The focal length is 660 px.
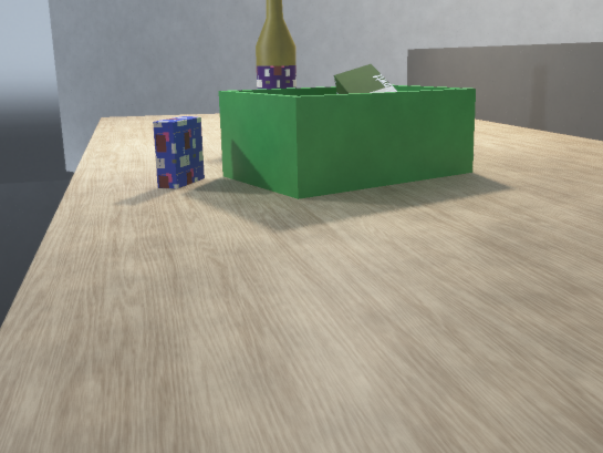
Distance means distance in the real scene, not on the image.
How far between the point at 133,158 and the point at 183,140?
294 mm

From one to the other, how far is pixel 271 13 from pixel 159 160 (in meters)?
0.493

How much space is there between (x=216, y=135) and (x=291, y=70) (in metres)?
0.290

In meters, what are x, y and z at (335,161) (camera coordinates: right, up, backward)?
(0.042, 0.080, -0.807)

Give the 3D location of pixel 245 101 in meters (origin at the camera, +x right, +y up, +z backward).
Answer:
(-0.073, 0.162, -0.862)

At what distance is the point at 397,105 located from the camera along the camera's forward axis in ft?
2.765

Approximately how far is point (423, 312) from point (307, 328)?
7.9cm

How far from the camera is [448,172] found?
0.916 m

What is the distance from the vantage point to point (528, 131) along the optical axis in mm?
1452

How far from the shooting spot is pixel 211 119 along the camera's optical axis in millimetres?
1863

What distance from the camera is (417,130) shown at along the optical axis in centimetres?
86.9

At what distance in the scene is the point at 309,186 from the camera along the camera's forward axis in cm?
79.3

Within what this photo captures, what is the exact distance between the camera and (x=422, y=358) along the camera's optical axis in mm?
365

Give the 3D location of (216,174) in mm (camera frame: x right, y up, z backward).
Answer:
(-123, 76, -969)

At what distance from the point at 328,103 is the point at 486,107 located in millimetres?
1025

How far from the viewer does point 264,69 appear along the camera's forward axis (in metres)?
1.232

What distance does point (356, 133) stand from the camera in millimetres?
816
